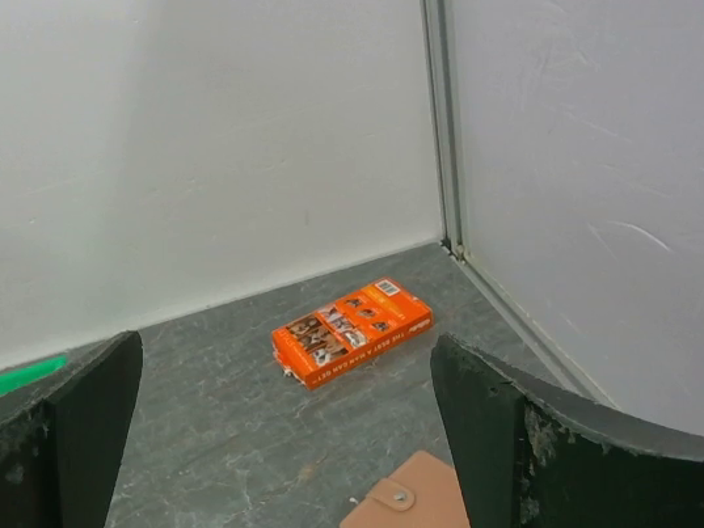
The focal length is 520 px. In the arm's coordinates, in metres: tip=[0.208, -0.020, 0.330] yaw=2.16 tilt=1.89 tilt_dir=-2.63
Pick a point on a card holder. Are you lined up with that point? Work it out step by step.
Card holder: pixel (412, 524)
Where the gripper would land if lowered vertically: below the image
Offset right in the image: about 0.029 m
Offset up in the image: about 0.124 m
Image right, in the arm's axes = (cos(yaw), sin(yaw)) = (cos(2.16), sin(2.16)) = (-0.556, 0.831)
Image up, in the arm's axes = (-sin(yaw), cos(yaw)) = (-0.831, -0.556)
Move = offset right * image right + offset up * image up = 0.029 * (-0.556, 0.831) + 0.124 * (-0.831, -0.556) = (-0.119, -0.045) m
New position = tip + move = (0.208, -0.020) + (-0.119, -0.045) = (0.089, -0.065) m
Distance to move = sqrt((-0.119)^2 + (-0.045)^2) = 0.127 m
Lined up (within 0.02 m)? 0.127 >= 0.02, so no
